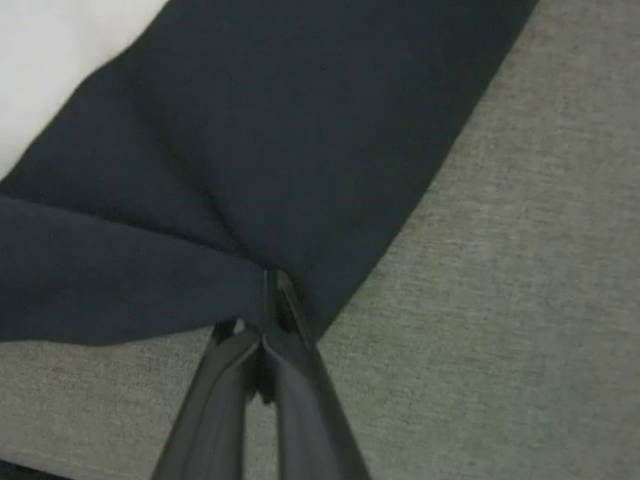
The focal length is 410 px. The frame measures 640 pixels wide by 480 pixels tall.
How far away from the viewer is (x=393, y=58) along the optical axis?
0.107 metres

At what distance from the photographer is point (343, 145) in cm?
10.9

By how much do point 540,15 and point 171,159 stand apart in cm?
10.8

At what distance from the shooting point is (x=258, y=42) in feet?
0.343

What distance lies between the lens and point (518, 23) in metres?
0.112

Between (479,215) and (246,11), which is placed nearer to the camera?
(246,11)

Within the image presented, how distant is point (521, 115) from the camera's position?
0.394ft

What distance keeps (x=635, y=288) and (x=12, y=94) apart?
0.187 m

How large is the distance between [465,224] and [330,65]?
0.059 meters

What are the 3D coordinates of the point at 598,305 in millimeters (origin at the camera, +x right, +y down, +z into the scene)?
(79, 19, 127)

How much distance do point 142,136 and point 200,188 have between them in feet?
0.071

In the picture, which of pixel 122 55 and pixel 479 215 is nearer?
pixel 122 55

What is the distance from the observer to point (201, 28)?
103 millimetres

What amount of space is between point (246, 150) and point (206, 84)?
21 millimetres

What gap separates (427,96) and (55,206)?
0.108 meters

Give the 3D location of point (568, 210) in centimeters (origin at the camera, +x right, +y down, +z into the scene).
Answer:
(7.0, -0.8, 12.4)

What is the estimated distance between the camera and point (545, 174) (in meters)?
0.123

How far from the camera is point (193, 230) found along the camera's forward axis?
109 mm

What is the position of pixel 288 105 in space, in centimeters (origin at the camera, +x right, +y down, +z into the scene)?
(-0.9, -3.6, 10.7)

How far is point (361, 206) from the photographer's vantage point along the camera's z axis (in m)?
0.113
